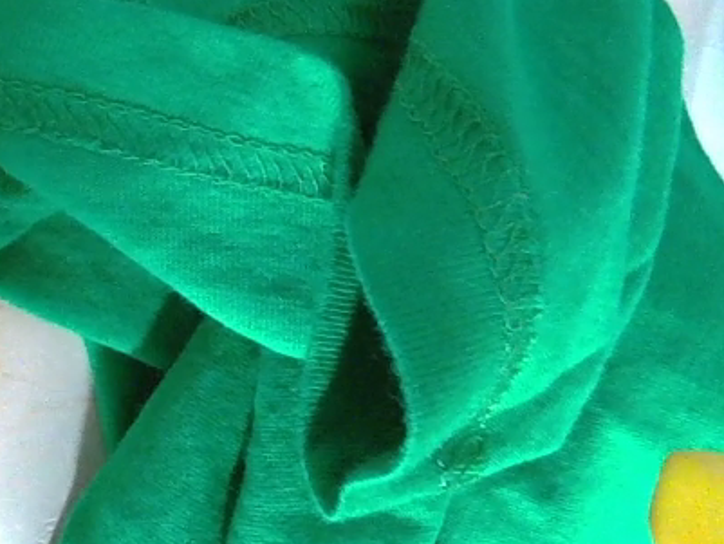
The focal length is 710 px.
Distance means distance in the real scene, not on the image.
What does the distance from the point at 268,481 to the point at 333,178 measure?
0.052 meters

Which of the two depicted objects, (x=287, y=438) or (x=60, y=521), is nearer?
(x=287, y=438)

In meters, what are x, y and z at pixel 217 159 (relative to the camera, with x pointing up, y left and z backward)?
(0.015, 0.019, -0.094)

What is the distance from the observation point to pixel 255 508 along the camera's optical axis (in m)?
0.117

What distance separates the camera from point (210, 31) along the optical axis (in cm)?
8.8

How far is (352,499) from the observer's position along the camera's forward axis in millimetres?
101

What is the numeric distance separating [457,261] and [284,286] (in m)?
0.027

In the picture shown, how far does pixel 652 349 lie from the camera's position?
0.141 m

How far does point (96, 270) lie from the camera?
0.124 metres

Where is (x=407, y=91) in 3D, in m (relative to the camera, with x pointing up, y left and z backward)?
(0.023, -0.006, -0.089)

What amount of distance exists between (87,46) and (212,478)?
0.240 ft

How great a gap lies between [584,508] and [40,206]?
0.370ft

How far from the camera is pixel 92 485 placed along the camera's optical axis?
127 mm

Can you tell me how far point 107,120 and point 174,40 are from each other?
0.046 feet

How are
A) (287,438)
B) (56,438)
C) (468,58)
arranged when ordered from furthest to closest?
(56,438) → (287,438) → (468,58)

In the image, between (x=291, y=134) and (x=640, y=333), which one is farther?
(x=640, y=333)

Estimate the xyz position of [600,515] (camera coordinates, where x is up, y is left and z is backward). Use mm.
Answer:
(-46, -45, -144)

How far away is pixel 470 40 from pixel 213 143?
36mm

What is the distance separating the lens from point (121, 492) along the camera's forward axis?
0.401ft

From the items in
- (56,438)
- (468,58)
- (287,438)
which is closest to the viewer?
(468,58)

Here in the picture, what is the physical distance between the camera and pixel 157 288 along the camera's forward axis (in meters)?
0.130

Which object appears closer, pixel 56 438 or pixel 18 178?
pixel 18 178

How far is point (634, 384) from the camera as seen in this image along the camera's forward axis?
14.0 cm
